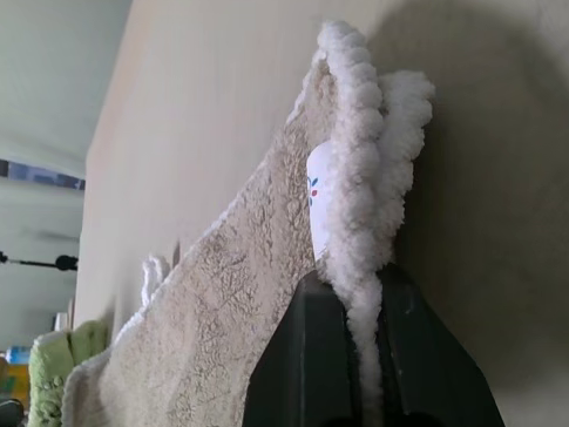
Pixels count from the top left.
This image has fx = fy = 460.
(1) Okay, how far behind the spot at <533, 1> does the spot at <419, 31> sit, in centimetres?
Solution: 3 cm.
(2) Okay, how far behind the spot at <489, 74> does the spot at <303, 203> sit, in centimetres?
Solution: 2 cm.
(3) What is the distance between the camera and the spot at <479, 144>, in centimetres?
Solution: The spot at <479, 144> sits about 10 cm away.
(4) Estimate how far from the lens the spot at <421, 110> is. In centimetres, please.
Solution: Looks like 9 cm.
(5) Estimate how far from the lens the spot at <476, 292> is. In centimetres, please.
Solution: 9 cm.
